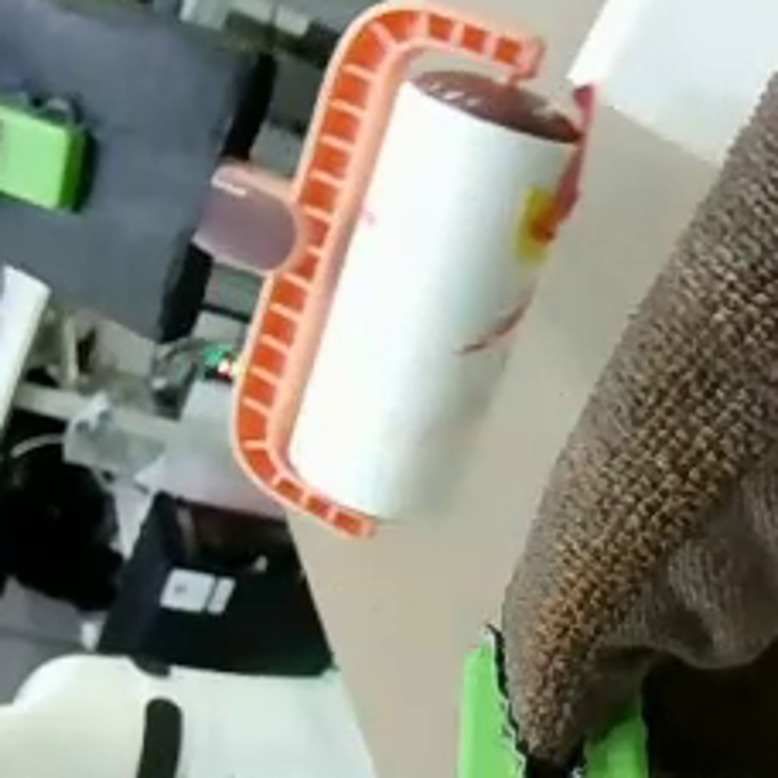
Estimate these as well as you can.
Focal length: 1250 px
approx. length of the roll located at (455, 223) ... 111 millimetres
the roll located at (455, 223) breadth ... 44 millimetres
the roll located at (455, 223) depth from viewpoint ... 282 millimetres
